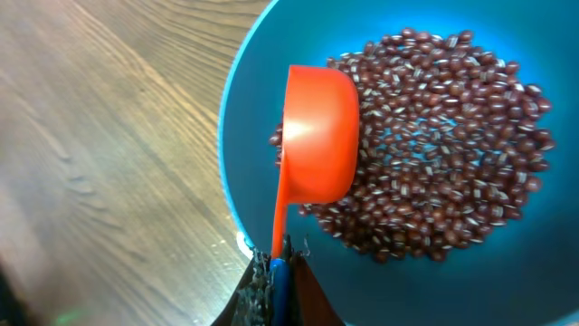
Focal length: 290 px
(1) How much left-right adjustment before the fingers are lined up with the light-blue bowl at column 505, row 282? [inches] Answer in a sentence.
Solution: The side-to-side move that centers the gripper on the light-blue bowl at column 505, row 282 is 3.5in to the right.
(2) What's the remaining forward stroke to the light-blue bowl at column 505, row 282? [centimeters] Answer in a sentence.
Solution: Depth-wise, along the approach, the light-blue bowl at column 505, row 282 lies in front of the fingers by 1.7cm.
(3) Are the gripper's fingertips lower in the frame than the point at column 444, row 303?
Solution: No.
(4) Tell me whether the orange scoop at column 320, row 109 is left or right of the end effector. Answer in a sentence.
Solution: The orange scoop at column 320, row 109 is positioned to the gripper's right.
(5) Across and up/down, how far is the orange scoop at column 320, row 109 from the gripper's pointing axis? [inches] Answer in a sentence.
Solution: The alignment correction needed for the orange scoop at column 320, row 109 in the gripper frame is 0.5in to the right and 1.7in up.
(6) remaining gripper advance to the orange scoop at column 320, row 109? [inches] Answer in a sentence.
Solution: The forward distance from the fingertips along the tool axis to the orange scoop at column 320, row 109 is 1.5in.
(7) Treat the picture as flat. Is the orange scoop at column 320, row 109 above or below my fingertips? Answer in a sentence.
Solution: In the picture, the orange scoop at column 320, row 109 is above the fingertips.
